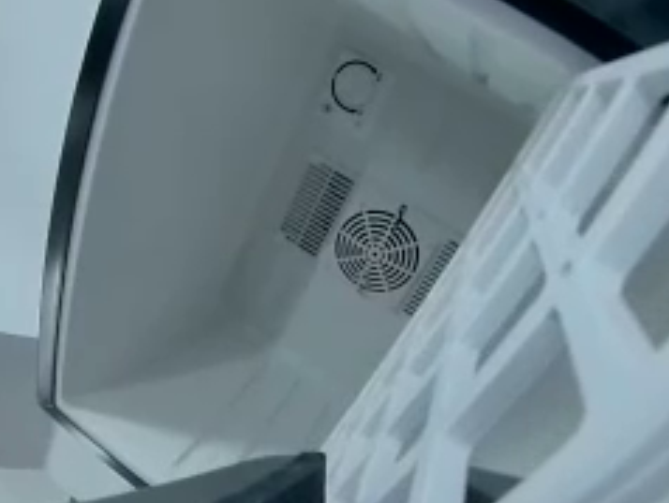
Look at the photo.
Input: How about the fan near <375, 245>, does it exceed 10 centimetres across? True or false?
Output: False.
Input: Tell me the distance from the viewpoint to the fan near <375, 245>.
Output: Approximately 39.2 centimetres.
